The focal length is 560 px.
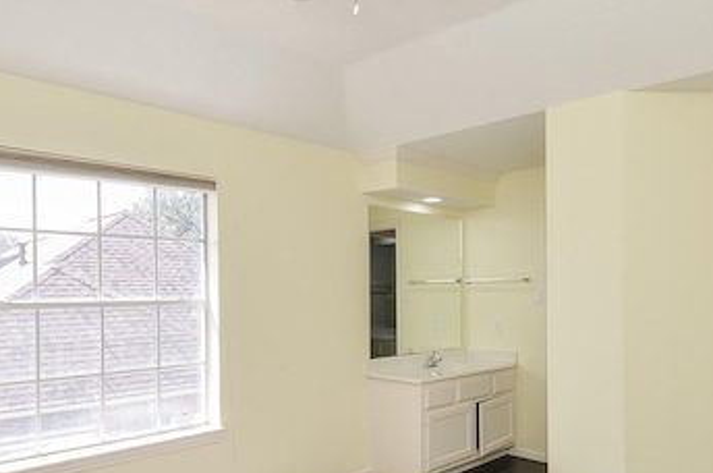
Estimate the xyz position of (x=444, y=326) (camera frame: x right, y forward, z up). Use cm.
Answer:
(78, 469, -79)

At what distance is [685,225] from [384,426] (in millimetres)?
2466

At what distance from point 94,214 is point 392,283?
2141 mm

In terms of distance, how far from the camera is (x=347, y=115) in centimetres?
378

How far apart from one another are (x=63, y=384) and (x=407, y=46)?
8.05ft

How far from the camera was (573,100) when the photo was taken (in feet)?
9.48

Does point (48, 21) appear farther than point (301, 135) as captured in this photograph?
No

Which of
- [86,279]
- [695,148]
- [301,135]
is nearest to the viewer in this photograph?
[695,148]

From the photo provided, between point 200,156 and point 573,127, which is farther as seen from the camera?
point 200,156

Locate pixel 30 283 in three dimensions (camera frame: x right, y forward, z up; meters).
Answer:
(-1.53, 2.96, -0.25)

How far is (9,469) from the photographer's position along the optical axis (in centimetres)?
270

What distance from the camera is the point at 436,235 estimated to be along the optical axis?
4813 mm

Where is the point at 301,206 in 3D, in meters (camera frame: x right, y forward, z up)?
(-0.33, 3.89, 0.18)

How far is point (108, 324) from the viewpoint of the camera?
315cm

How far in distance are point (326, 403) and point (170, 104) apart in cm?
208

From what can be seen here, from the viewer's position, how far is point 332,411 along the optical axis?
3888 millimetres

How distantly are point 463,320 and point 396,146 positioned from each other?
1.75 meters

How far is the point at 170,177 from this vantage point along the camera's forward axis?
3.36 metres

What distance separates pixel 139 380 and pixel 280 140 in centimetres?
169

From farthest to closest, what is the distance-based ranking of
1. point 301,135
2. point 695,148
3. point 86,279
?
point 301,135, point 86,279, point 695,148

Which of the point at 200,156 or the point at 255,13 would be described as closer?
the point at 255,13

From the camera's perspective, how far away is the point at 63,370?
2982 millimetres

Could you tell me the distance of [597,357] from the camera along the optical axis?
2.67 meters
